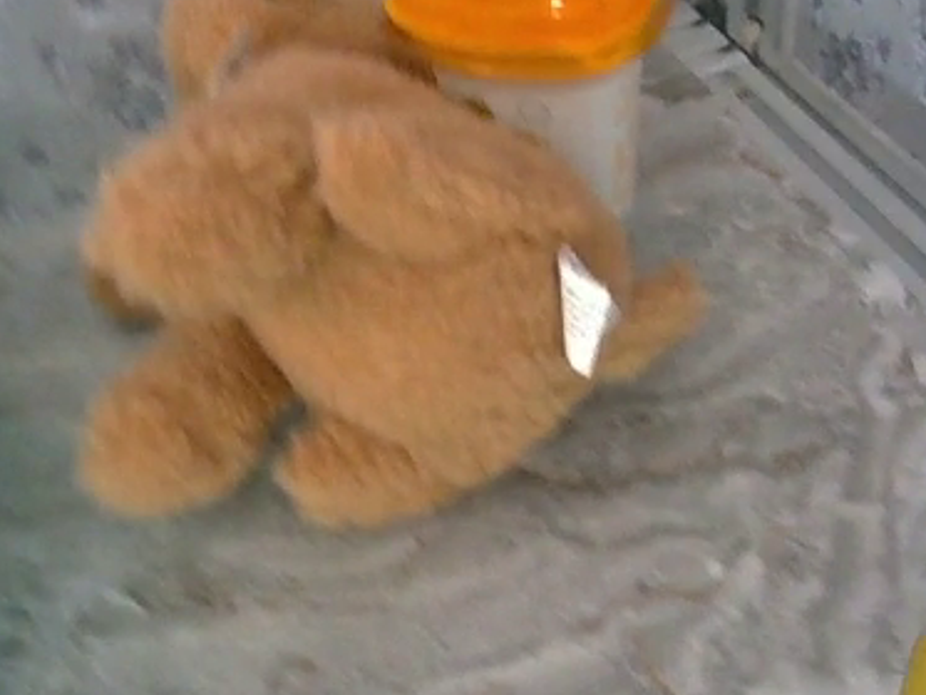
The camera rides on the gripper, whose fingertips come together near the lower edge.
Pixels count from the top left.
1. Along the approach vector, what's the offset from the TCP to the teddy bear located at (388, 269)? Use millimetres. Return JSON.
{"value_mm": 164}
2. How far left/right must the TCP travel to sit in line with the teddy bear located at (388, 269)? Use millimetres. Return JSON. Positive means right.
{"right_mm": -7}
